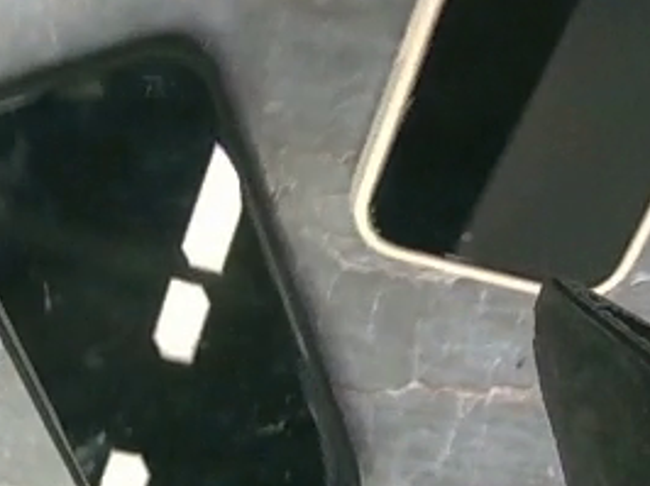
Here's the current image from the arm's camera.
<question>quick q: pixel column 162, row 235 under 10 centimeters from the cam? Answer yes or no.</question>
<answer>no</answer>
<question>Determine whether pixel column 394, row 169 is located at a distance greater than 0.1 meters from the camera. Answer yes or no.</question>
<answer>yes</answer>
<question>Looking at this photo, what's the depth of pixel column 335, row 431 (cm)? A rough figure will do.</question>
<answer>approximately 27 centimeters</answer>
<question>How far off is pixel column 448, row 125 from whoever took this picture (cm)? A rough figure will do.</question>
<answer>approximately 23 centimeters</answer>
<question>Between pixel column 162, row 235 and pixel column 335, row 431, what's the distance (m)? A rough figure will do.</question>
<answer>approximately 0.08 meters</answer>
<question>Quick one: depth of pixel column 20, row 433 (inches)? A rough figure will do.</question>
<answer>approximately 11 inches</answer>
